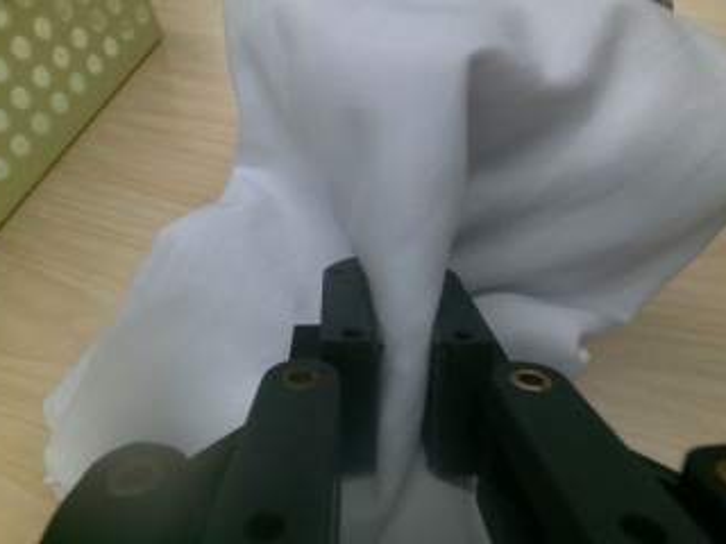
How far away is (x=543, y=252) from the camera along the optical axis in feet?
0.347

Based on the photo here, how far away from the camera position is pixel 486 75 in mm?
91

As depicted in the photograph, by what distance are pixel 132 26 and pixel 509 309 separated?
26.2 centimetres

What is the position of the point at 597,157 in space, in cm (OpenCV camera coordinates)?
(4.3, -2.1, 9.3)

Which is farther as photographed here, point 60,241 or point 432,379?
point 60,241

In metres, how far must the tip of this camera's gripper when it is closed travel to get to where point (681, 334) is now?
0.136

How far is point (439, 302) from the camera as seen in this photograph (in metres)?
0.088

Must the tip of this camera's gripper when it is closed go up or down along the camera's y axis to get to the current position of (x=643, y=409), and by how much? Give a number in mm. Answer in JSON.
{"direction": "down", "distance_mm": 41}

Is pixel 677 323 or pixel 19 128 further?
pixel 19 128

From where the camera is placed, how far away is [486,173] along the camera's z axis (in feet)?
0.316

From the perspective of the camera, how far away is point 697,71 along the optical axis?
9.5 cm

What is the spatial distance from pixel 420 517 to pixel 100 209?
0.209m

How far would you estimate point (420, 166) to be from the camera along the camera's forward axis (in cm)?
8.8

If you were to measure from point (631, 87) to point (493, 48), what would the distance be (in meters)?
0.028

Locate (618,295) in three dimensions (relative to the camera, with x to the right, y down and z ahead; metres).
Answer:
(0.066, 0.006, 0.131)

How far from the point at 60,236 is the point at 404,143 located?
20.1 cm

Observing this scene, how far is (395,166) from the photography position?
89 mm

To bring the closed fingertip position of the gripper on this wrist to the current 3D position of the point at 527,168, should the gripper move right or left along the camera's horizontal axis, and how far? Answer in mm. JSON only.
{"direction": "right", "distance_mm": 27}

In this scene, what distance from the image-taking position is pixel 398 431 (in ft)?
0.277

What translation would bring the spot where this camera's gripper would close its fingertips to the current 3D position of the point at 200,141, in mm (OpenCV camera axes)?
(-87, -73, 137)

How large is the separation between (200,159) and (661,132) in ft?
0.673

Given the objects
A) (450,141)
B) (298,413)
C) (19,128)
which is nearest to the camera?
(298,413)

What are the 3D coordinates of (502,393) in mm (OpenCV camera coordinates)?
(19, 17, 69)

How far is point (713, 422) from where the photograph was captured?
0.558 feet

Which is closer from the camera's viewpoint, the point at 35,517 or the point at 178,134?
the point at 35,517

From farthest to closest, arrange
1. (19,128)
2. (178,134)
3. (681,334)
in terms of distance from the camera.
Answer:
(178,134)
(19,128)
(681,334)

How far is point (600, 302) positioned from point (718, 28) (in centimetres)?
23.5
